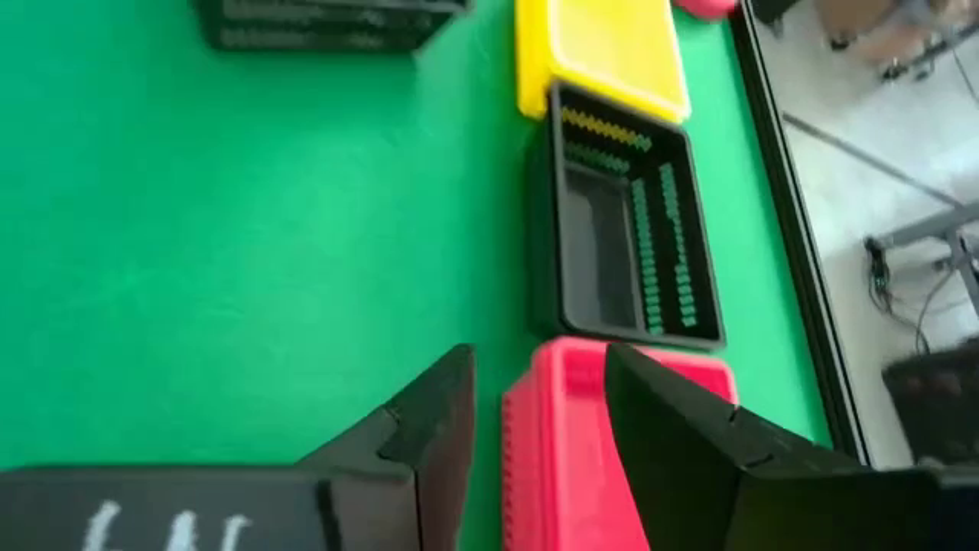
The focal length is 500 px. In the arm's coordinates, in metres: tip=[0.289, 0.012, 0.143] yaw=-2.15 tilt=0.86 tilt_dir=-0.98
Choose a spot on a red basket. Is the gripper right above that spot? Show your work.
Red basket: at (559, 499)
Spot straight below the gripper: (387, 430)
Error right in the image ≈ 0.055 m
Error up in the image ≈ -0.030 m
Image right, in the arm's axes = (cos(yaw), sin(yaw)) = (cos(-2.15), sin(-2.15)) = (-0.547, -0.837)
Image up, in the arm's axes = (-sin(yaw), cos(yaw)) = (0.837, -0.547)
Move = error right · image right + error up · image up = 0.055 · (-0.547, -0.837) + (-0.030) · (0.837, -0.547) = (-0.055, -0.030) m
Target = tip + move = (0.289, 0.012) + (-0.055, -0.030) = (0.234, -0.018) m
Distance to move = √((-0.055)² + (-0.030)²) = 0.063 m
Lined up (within 0.02 m)? 0.063 ≥ 0.02, so no
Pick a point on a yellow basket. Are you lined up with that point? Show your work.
Yellow basket: at (592, 43)
Spot straight below the gripper: (387, 430)
Error right in the image ≈ 0.135 m
Error up in the image ≈ 0.303 m
Image right, in the arm's axes = (cos(yaw), sin(yaw)) = (cos(-2.15), sin(-2.15)) = (-0.547, -0.837)
Image up, in the arm's axes = (-sin(yaw), cos(yaw)) = (0.837, -0.547)
Move = error right · image right + error up · image up = 0.135 · (-0.547, -0.837) + 0.303 · (0.837, -0.547) = (0.180, -0.279) m
Target = tip + move = (0.289, 0.012) + (0.180, -0.279) = (0.469, -0.267) m
Distance to move = √(0.180² + (-0.279)²) = 0.332 m
Lined up (within 0.02 m)? 0.332 ≥ 0.02, so no
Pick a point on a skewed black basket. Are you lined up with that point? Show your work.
Skewed black basket: at (623, 288)
Spot straight below the gripper: (387, 430)
Error right in the image ≈ 0.147 m
Error up in the image ≈ 0.097 m
Image right, in the arm's axes = (cos(yaw), sin(yaw)) = (cos(-2.15), sin(-2.15)) = (-0.547, -0.837)
Image up, in the arm's axes = (-sin(yaw), cos(yaw)) = (0.837, -0.547)
Move = error right · image right + error up · image up = 0.147 · (-0.547, -0.837) + 0.097 · (0.837, -0.547) = (0.001, -0.176) m
Target = tip + move = (0.289, 0.012) + (0.001, -0.176) = (0.290, -0.164) m
Distance to move = √(0.001² + (-0.176)²) = 0.176 m
Lined up (within 0.02 m)? 0.176 ≥ 0.02, so no
